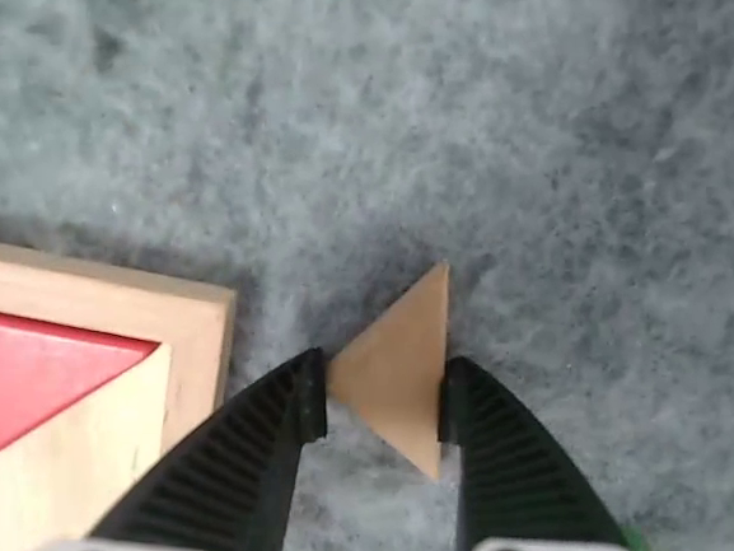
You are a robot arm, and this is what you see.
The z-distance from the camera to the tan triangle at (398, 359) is 112 millimeters.
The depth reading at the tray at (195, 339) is 110 millimeters.
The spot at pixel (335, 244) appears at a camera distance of 114 millimeters.
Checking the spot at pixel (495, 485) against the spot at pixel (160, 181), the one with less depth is the spot at pixel (495, 485).
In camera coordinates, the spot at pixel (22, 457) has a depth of 124 millimeters.
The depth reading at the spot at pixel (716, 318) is 118 millimeters.
